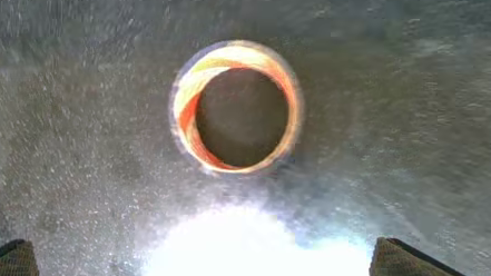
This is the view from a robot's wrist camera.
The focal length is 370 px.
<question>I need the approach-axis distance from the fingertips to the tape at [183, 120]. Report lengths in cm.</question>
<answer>Around 15.8 centimetres</answer>
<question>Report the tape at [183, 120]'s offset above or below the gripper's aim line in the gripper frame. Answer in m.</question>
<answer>Down: 0.040 metres</answer>
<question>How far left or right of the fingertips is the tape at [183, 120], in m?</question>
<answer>Left: 0.018 metres</answer>
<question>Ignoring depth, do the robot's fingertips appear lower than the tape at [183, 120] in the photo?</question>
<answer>Yes</answer>
